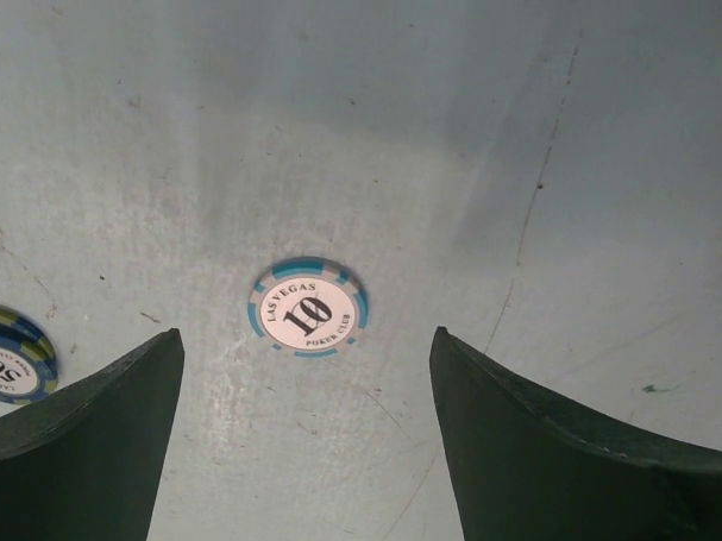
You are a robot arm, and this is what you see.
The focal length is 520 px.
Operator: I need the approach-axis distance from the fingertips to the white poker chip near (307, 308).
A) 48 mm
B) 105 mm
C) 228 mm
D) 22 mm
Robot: D) 22 mm
